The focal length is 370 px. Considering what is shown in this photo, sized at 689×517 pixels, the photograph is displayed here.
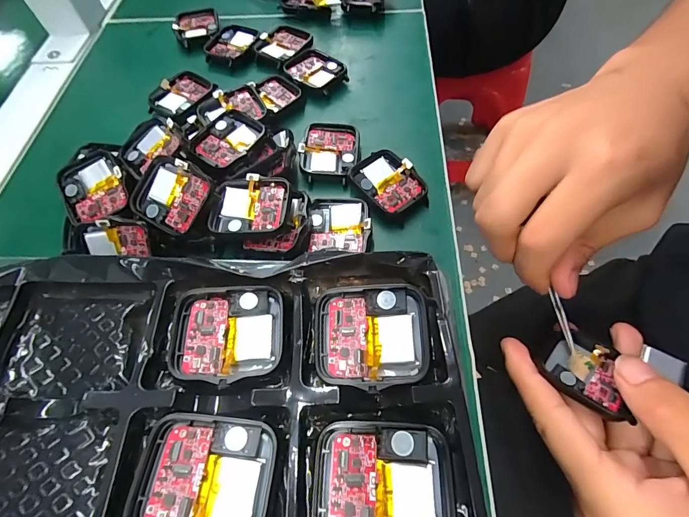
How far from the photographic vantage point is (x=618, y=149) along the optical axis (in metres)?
0.159

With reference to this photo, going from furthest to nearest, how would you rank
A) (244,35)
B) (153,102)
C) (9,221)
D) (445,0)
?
(445,0), (244,35), (153,102), (9,221)

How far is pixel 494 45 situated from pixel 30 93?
705 millimetres

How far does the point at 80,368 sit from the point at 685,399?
0.805 ft

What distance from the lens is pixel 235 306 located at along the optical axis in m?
0.151

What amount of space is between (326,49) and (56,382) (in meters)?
0.301

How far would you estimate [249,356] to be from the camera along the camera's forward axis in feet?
0.471

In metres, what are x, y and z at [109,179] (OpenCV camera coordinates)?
(-0.141, -0.047, 0.224)

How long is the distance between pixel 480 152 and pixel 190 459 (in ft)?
0.679

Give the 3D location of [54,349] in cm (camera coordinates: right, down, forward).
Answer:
(-11.3, 3.5, 14.6)

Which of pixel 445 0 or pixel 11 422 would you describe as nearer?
pixel 11 422

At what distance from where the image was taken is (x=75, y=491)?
0.120 meters

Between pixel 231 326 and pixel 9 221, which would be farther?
pixel 9 221

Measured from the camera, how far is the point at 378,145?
0.259m

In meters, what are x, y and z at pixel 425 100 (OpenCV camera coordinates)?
(0.060, -0.118, 0.279)

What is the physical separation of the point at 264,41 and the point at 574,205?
10.48 inches

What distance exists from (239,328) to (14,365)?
83mm

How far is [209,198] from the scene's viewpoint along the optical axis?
0.200 m

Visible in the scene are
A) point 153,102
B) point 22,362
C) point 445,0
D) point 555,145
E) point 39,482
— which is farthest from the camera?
point 445,0

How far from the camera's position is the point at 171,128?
0.222 meters

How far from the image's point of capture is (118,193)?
22.2cm

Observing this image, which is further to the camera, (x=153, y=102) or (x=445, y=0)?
(x=445, y=0)

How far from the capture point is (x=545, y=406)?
6.96 inches
